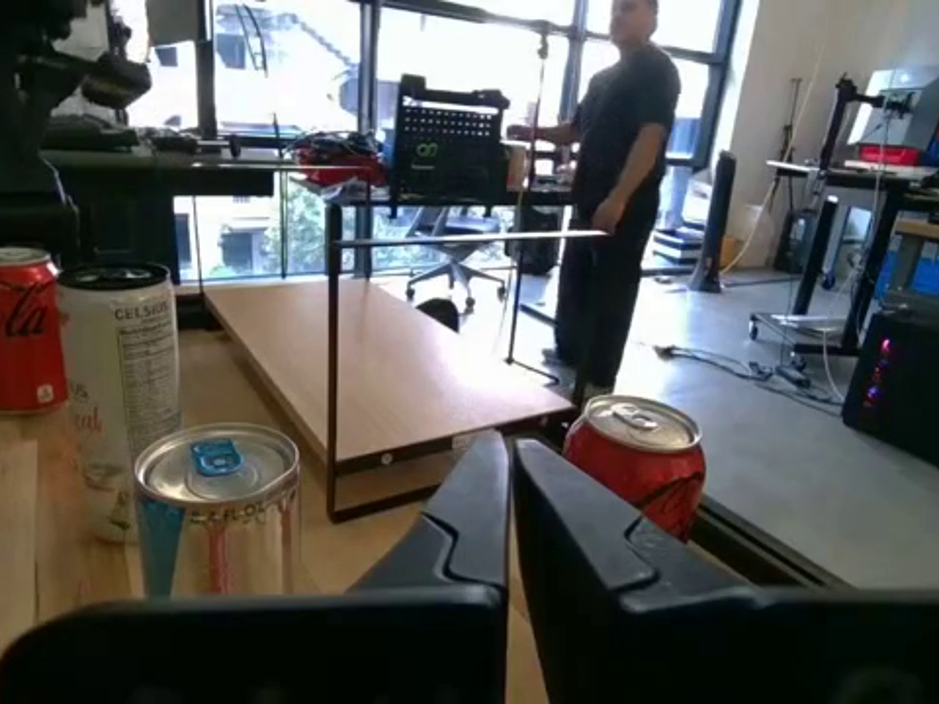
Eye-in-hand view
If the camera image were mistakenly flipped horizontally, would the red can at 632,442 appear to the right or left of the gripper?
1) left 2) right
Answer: 1)
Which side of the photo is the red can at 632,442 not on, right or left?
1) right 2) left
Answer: 2)
